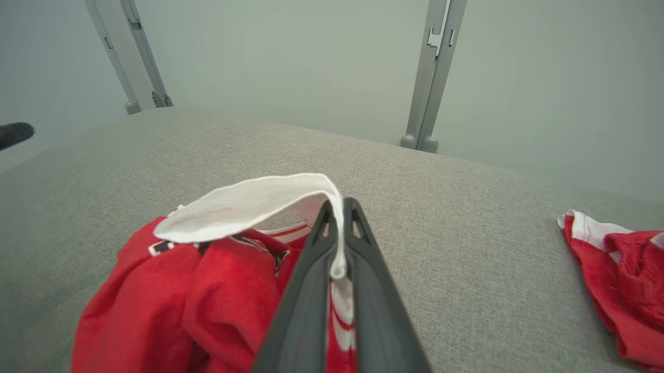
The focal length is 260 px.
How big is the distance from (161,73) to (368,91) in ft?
2.398

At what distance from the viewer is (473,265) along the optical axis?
0.727ft

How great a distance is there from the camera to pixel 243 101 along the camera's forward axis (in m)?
0.807

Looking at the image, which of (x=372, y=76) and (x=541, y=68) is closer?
(x=541, y=68)

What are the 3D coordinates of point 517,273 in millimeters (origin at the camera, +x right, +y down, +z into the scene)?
(160, 76, 215)

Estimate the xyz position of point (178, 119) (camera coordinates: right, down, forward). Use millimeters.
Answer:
(-279, -119, 458)

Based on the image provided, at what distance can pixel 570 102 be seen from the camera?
488 millimetres

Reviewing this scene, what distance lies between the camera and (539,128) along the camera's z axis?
0.542 meters

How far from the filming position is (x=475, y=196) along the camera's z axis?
0.967 feet

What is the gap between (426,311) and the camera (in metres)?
0.192

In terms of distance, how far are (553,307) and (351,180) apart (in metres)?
0.217

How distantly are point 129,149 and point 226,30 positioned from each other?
1.587 feet

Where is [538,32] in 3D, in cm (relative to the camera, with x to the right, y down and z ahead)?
(37.9, -28.0, 44.9)

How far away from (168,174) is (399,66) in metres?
0.518

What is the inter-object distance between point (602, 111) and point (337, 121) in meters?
0.570

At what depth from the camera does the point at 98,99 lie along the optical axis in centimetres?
71.9

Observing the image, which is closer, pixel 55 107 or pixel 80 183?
pixel 80 183

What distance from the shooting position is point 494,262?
0.223 m

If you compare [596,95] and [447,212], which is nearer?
[447,212]

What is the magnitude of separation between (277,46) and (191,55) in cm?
31.5

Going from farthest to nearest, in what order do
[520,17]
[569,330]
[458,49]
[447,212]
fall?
[458,49], [520,17], [447,212], [569,330]

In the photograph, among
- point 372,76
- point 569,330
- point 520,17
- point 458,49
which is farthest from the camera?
point 372,76

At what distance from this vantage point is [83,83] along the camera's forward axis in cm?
67.9
